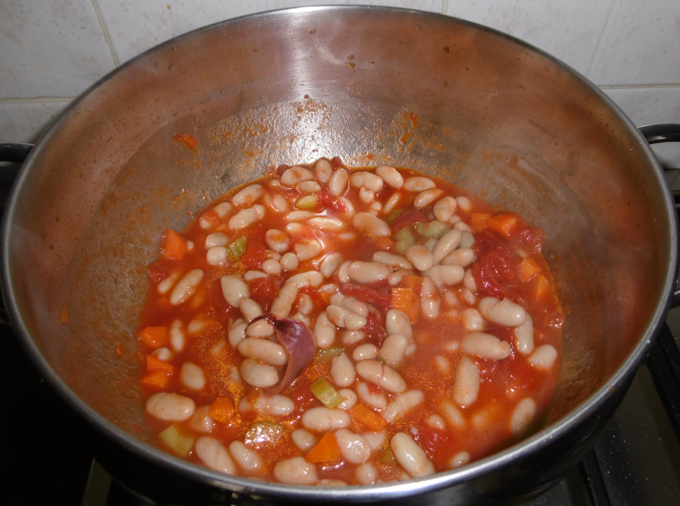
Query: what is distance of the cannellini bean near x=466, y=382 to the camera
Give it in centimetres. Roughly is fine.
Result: 22
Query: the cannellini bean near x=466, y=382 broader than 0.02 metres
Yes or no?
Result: No.
